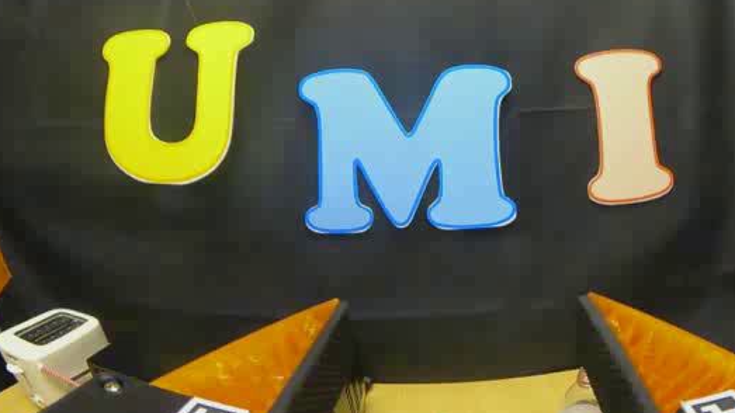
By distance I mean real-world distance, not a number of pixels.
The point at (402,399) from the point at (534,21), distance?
About 792 mm.
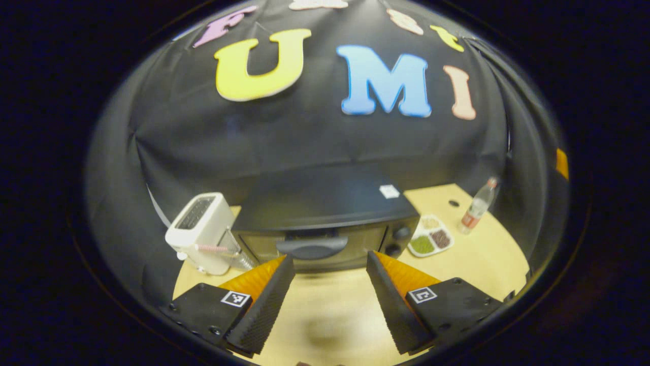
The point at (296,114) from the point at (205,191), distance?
About 578 mm.
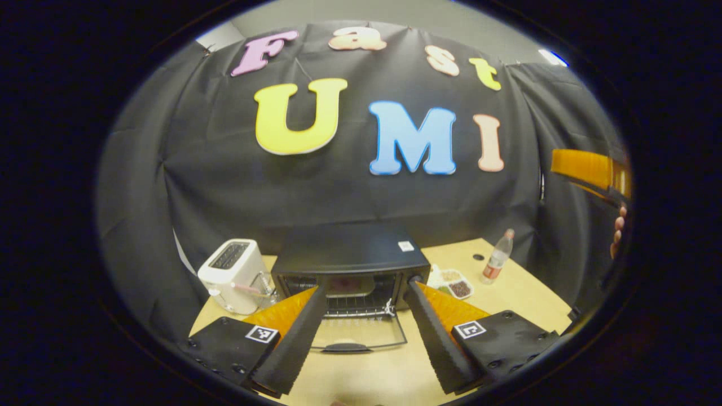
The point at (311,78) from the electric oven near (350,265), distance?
About 732 mm.
